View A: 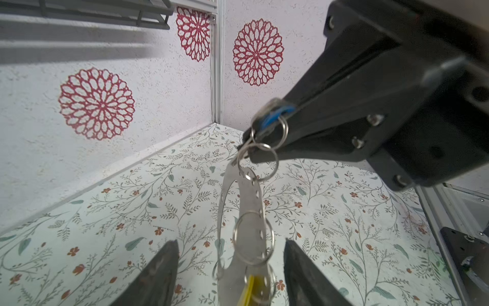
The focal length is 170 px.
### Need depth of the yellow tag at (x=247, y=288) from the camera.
~9.2 cm

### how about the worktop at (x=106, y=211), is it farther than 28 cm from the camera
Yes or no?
yes

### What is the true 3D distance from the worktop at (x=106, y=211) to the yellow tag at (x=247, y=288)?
~40.2 cm

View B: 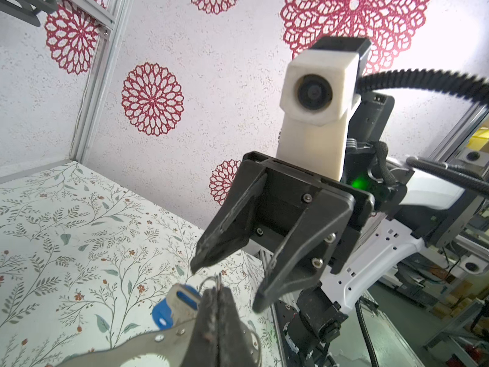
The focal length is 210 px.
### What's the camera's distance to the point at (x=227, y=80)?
~62.7 cm

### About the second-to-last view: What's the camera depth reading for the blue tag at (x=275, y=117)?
~8.9 cm

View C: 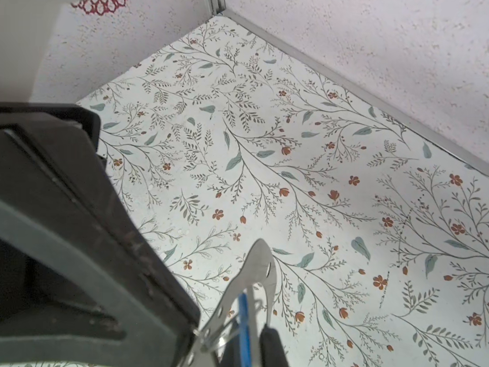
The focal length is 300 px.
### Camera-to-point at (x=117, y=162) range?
~52.1 cm

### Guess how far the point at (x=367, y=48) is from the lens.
~51.3 cm

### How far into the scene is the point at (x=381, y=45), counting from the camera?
~49.1 cm

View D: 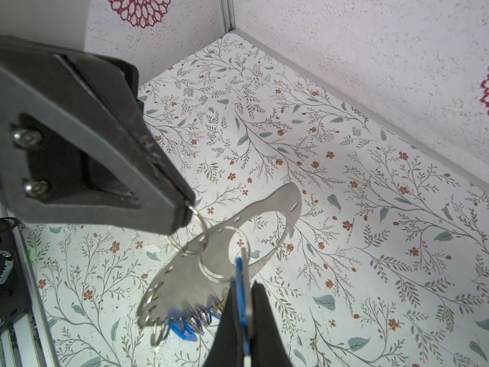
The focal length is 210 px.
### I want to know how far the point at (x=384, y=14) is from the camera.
~37.1 cm

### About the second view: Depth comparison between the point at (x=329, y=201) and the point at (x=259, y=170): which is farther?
the point at (x=259, y=170)

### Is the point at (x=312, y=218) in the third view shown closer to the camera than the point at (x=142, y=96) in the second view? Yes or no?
yes

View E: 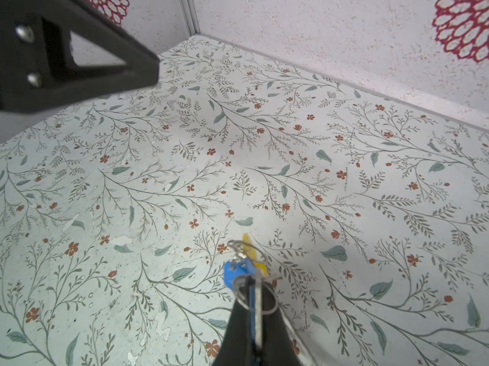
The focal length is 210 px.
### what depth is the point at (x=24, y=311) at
~28.1 cm

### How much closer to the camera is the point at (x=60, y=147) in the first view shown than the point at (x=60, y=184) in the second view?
9.0 cm

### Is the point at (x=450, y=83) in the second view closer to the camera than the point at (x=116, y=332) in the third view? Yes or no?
no

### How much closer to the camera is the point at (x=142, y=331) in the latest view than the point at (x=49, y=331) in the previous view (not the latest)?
8.6 cm

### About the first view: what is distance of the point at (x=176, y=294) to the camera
~6.6 cm

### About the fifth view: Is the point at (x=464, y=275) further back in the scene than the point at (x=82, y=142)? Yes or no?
no

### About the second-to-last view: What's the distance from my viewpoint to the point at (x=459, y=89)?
~35.4 cm

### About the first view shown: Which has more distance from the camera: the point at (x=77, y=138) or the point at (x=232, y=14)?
the point at (x=232, y=14)

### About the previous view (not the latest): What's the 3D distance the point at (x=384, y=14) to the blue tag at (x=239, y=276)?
~51.3 cm

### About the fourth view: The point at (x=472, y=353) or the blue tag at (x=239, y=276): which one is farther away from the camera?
the point at (x=472, y=353)

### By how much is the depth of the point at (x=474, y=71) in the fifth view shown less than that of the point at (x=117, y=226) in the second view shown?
14.5 cm

